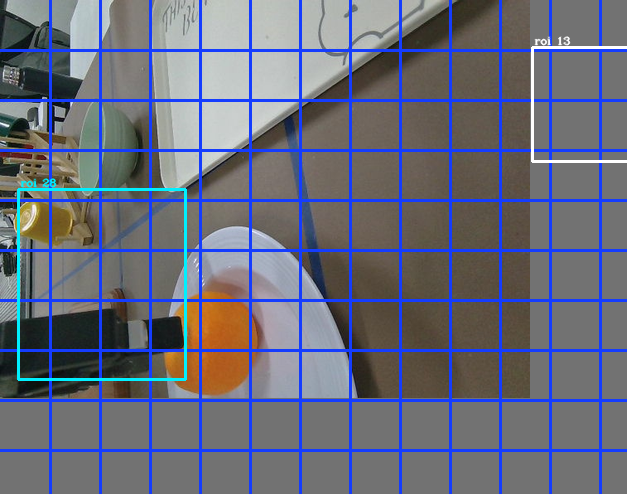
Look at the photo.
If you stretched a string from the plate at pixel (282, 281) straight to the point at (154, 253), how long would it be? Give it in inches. Around 11.1 inches
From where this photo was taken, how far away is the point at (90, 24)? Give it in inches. Around 49.3 inches
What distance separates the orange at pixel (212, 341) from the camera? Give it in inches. Around 10.4 inches
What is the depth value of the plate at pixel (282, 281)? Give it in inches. Around 9.6 inches
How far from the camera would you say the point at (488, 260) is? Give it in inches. Around 7.0 inches
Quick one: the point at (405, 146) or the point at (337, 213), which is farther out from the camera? The point at (337, 213)
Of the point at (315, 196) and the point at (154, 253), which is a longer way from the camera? The point at (154, 253)
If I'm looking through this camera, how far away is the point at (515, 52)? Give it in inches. Around 6.9 inches
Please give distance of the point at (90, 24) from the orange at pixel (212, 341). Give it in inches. Around 51.5 inches
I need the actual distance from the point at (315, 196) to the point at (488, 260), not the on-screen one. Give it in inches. Around 4.7 inches
